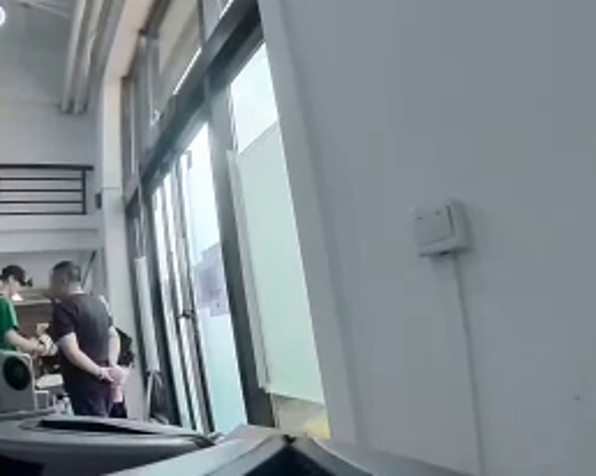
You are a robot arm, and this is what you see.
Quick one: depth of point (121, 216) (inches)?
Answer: Point (121, 216) has a depth from the camera of 160.0in.
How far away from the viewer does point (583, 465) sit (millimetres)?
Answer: In this image, the depth of point (583, 465) is roughly 362mm.
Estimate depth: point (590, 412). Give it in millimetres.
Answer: From the viewpoint of this photo, point (590, 412) is 370mm away.
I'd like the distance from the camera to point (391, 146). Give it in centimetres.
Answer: Point (391, 146) is at a depth of 67.3cm.
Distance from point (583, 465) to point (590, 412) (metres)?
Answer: The Euclidean distance from point (590, 412) to point (583, 465) measures 0.085m.
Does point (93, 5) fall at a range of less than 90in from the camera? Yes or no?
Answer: No
